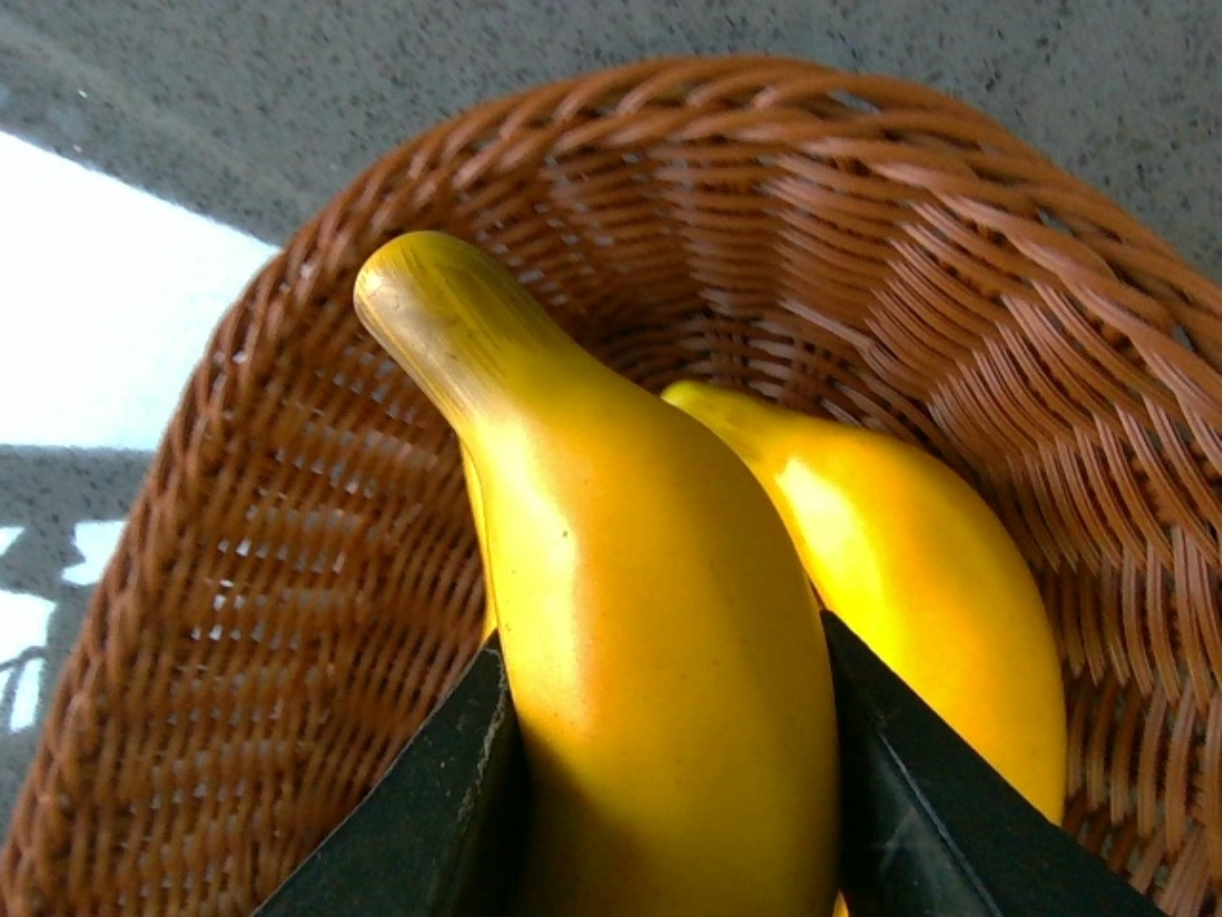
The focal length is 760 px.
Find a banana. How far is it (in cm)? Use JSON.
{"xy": [663, 644], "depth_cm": 7.2}
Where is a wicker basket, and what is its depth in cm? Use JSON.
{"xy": [812, 237], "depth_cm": 15.5}
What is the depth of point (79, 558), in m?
0.257
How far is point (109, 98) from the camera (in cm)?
25.9
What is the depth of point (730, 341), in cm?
18.7
